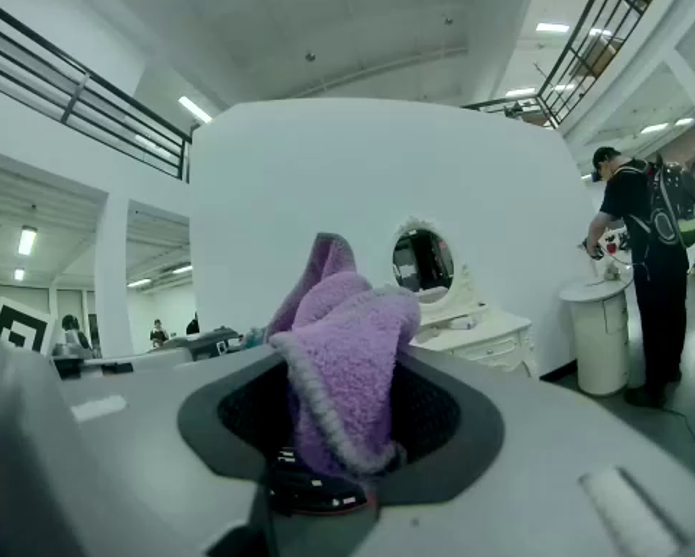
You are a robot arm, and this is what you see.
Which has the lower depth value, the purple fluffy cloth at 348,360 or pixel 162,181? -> Should be the purple fluffy cloth at 348,360.
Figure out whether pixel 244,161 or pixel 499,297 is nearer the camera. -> pixel 499,297
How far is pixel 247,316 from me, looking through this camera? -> Around 1.93 m.
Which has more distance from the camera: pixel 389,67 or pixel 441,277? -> It's pixel 389,67.
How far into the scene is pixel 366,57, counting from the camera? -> Roughly 3.16 m.
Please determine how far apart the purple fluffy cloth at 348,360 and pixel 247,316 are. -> Somewhere around 2.09 m.
